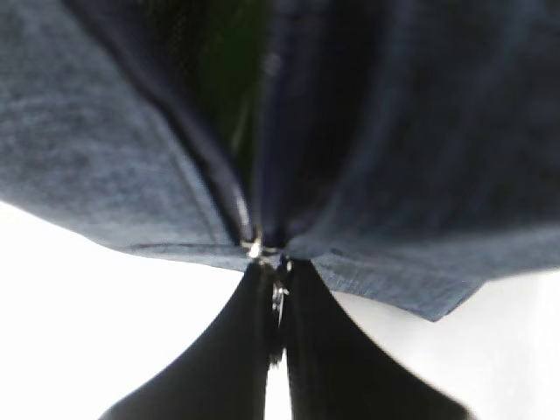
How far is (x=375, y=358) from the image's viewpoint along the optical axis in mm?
71

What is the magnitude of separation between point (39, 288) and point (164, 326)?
0.063m

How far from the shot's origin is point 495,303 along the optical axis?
0.166 metres

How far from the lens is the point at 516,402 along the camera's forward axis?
0.156 metres

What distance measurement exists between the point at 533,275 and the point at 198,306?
13.5 centimetres

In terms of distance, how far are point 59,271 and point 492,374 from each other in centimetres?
18.5

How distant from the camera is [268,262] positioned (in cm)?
10.6

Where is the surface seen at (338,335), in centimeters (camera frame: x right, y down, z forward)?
(1.0, 2.6, 7.8)

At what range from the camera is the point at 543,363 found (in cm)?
15.8

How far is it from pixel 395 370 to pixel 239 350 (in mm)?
26

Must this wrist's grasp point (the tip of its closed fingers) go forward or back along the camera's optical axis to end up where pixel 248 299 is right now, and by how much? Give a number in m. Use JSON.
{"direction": "back", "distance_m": 0.030}

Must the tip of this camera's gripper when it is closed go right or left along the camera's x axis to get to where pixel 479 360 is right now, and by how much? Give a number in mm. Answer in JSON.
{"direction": "right", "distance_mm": 75}

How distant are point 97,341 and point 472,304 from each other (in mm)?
155

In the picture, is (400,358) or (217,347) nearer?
(217,347)

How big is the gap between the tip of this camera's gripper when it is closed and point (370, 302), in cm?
6.6

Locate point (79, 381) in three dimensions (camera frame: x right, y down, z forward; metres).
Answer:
(-0.085, 0.078, 0.182)

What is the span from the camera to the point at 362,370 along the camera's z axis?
0.068 m

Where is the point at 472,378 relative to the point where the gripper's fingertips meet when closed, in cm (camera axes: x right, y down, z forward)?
(7.2, 4.3, 3.9)

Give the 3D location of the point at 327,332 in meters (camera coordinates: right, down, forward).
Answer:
(0.008, 0.026, 0.079)

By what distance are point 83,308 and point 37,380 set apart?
0.112 ft

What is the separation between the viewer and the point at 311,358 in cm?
7.1

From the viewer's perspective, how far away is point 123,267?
193 mm

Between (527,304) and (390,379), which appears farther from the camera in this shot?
(527,304)

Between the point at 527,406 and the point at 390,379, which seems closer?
the point at 390,379

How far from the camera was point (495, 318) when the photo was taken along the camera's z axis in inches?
6.49
